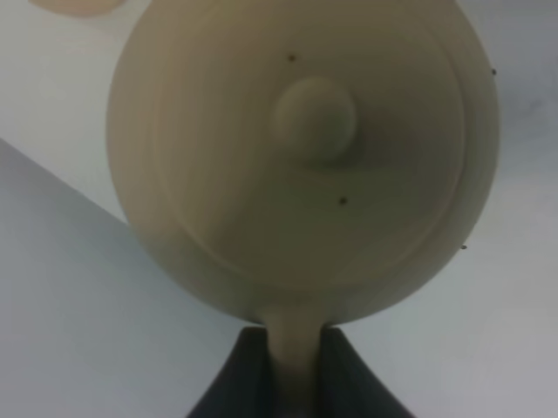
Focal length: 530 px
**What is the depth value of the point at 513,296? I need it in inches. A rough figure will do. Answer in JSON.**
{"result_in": 11}

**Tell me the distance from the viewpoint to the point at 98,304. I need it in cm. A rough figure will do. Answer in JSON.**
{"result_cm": 41}

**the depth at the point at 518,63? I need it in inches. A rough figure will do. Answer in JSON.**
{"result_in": 7}

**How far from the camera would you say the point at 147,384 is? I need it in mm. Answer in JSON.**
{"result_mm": 418}

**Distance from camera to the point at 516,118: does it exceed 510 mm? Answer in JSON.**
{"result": false}

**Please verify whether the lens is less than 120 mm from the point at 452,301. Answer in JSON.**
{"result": false}

